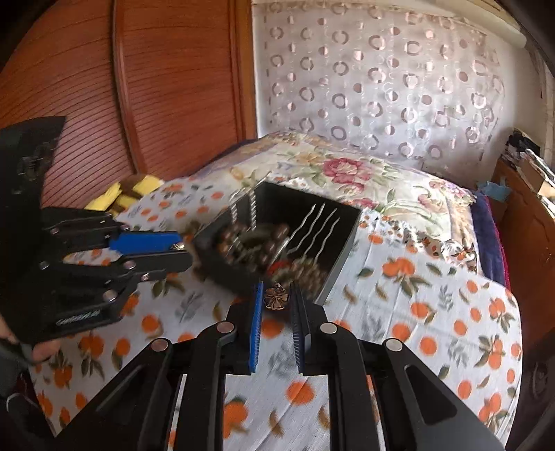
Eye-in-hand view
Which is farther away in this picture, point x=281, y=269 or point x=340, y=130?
The farther one is point x=340, y=130.

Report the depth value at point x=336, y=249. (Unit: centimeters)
I'd estimate 22.3 centimeters.

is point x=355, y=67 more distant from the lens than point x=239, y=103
Yes.

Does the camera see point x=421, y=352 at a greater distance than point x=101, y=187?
No.

